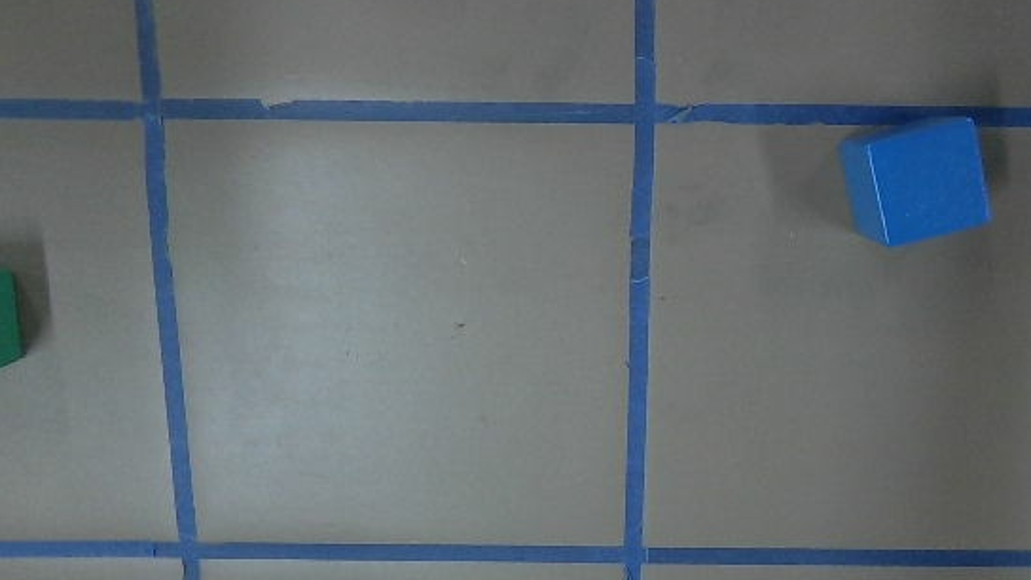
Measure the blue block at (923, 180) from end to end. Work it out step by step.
Actual size ≈ 6.1 cm
Edge pixels: (850, 195), (982, 169)
Apparent size = √((982 − 850)² + (195 − 169)²) = 135 px
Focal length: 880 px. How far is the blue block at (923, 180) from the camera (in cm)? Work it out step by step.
Distance from the camera = focal length × actual size ÷ apparent size = 880 × 6.1 ÷ 135 = 39.8 cm
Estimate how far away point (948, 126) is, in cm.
39.4
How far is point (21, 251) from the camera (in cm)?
45.5
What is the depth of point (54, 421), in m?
0.474
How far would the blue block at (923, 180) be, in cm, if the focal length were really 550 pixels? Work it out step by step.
Distance from the camera = focal length × actual size ÷ apparent size = 550 × 6.1 ÷ 135 = 24.9 cm
